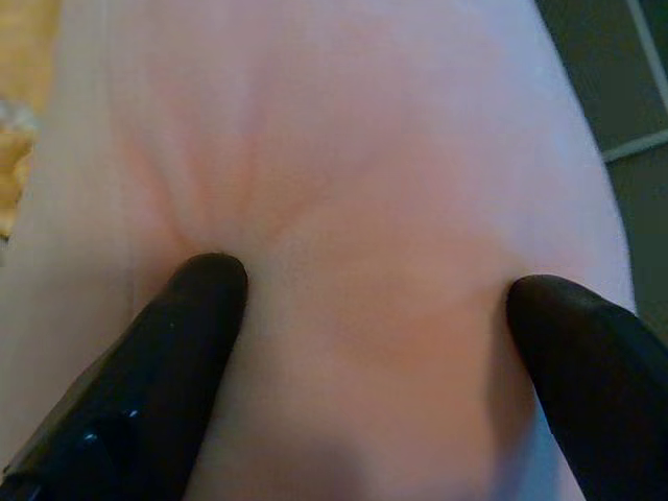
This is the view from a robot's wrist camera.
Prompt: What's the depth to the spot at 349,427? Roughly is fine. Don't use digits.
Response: eighty-seven millimetres

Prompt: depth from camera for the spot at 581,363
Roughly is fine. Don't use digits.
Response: seventy-five millimetres

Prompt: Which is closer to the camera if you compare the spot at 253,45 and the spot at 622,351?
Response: the spot at 622,351

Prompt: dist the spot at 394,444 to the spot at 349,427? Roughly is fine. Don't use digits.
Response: ten millimetres

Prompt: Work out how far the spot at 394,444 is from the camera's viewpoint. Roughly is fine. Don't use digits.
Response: eighty-seven millimetres

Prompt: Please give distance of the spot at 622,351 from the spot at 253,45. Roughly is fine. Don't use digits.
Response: one hundred millimetres

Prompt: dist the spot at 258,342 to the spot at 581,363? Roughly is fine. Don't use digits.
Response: sixty-three millimetres

